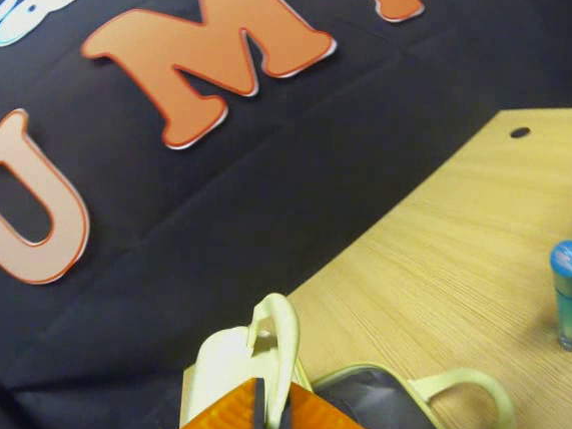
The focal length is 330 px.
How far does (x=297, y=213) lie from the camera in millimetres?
645

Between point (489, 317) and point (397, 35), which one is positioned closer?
point (489, 317)

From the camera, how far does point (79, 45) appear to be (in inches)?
16.49

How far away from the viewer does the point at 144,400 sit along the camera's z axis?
62.3 cm

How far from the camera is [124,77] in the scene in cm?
46.8

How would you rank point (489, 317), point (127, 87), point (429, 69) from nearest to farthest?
1. point (489, 317)
2. point (127, 87)
3. point (429, 69)

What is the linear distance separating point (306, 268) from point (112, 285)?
411mm

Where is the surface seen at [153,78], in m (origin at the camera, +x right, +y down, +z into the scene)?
(-0.224, -0.275, 0.480)

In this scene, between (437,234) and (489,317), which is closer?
(489,317)

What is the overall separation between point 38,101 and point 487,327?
0.823 metres

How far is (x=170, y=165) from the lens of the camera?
53.9 cm

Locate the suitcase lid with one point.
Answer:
(239,359)

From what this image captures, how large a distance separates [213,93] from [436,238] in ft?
1.658

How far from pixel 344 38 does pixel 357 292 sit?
58.9cm

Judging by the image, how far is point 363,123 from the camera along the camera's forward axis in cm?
64.3

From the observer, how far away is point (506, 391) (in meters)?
0.234

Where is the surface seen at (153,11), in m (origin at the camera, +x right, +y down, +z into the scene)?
(-0.232, -0.434, 0.441)

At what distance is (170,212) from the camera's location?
0.562m
